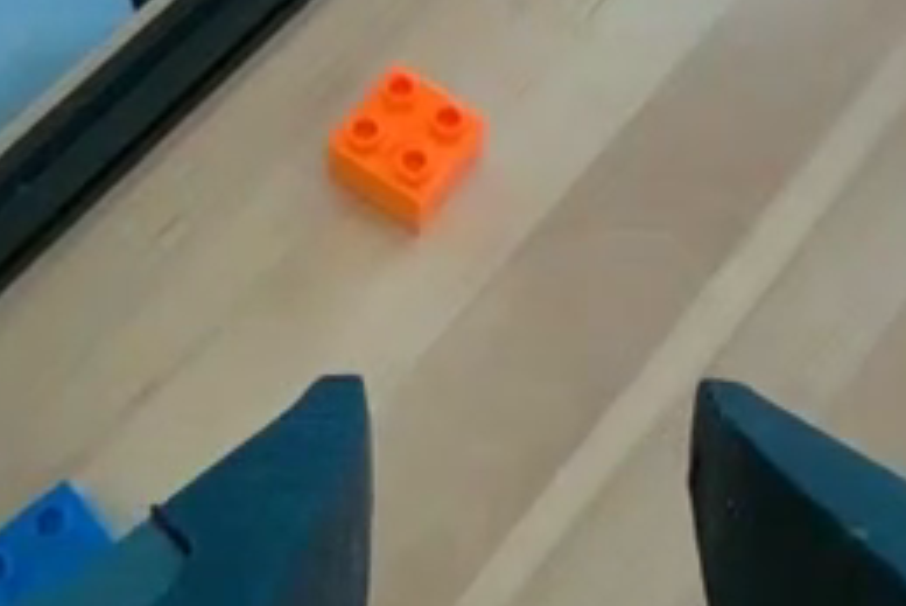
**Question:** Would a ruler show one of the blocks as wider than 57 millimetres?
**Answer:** nope

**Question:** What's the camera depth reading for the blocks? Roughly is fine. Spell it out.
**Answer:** three hundred twelve millimetres

